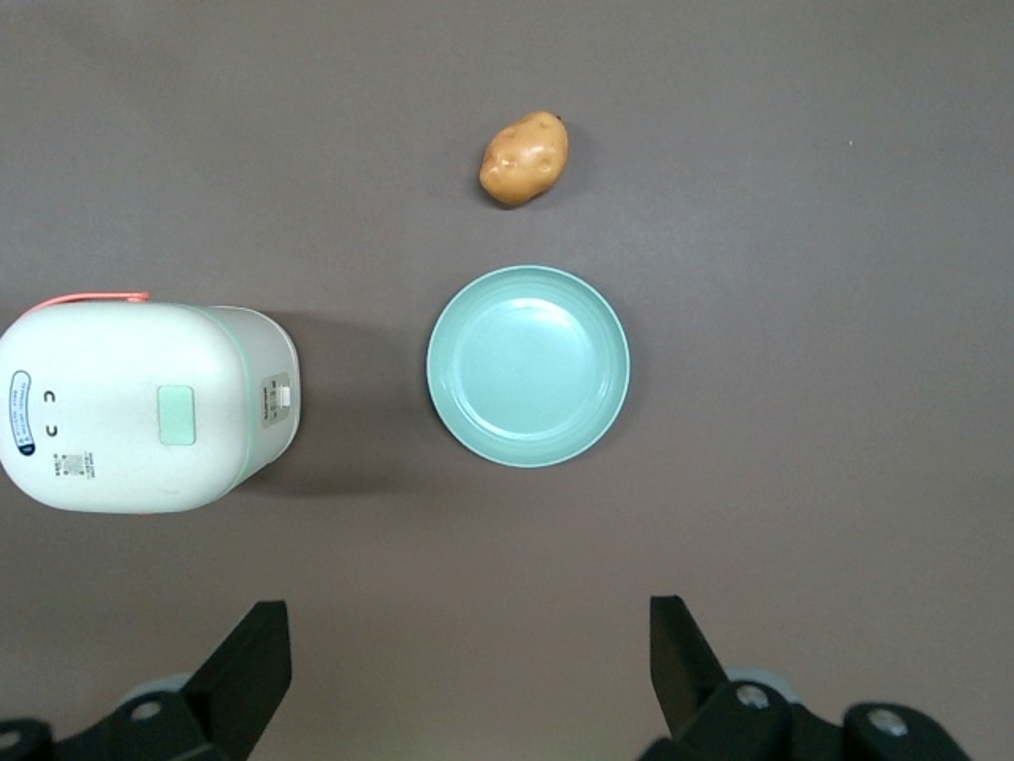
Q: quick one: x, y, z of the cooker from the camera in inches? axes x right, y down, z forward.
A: [-10.8, 0.8, 17.4]
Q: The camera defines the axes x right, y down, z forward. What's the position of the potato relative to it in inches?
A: [0.4, -7.9, 21.4]
